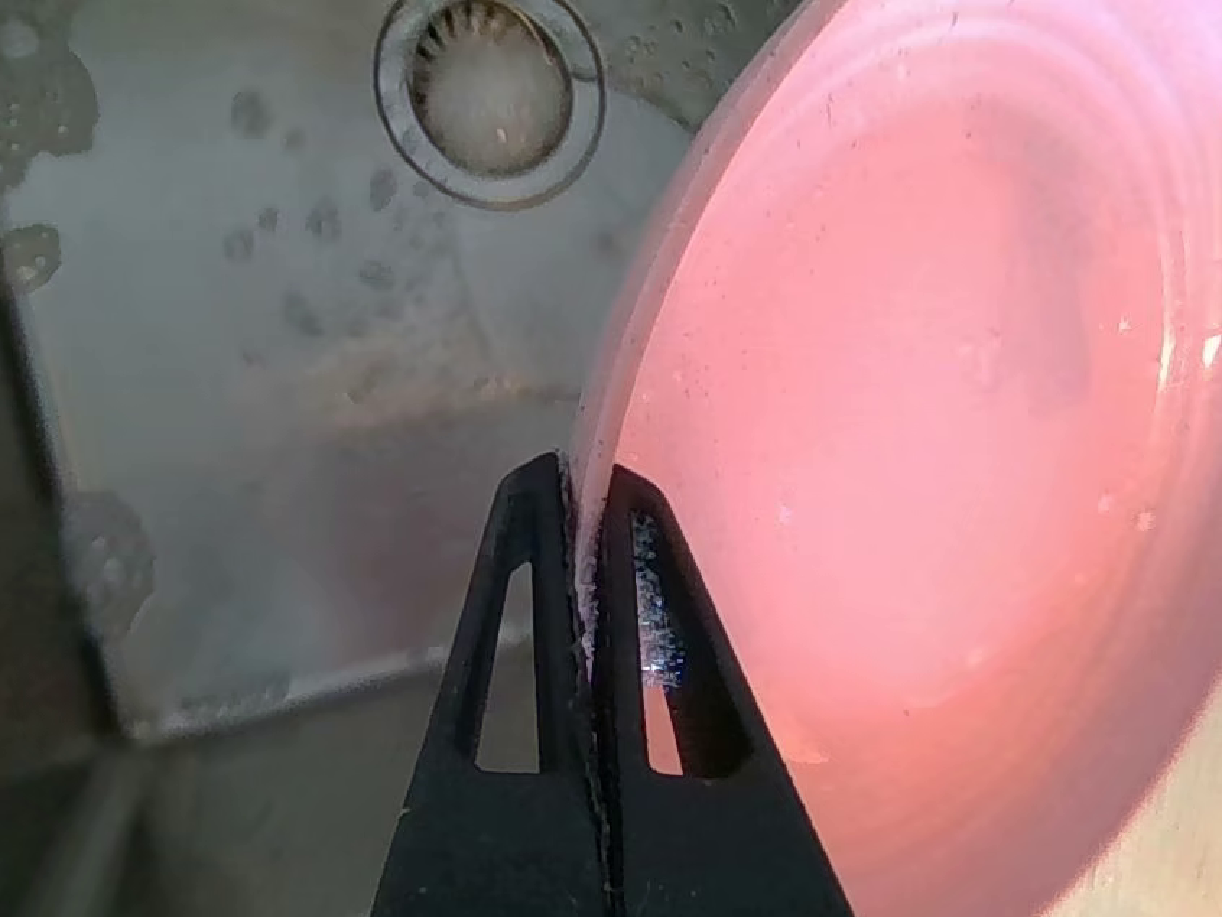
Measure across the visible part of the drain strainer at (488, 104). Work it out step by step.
Real span: about 11.6 cm
Endpoints: (379, 104), (603, 104)
Apparent span = 603 - 379 = 224 px
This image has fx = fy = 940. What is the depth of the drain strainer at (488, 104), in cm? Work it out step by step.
Distance = focal length * real span / apparent span = 940 * 11.6 / 224 = 48.7 cm
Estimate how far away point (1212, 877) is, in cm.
32.3
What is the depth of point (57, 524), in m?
0.402
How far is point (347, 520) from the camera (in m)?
0.444
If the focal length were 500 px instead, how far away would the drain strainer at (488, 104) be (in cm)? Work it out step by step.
Distance = focal length * real span / apparent span = 500 * 11.6 / 224 = 25.9 cm
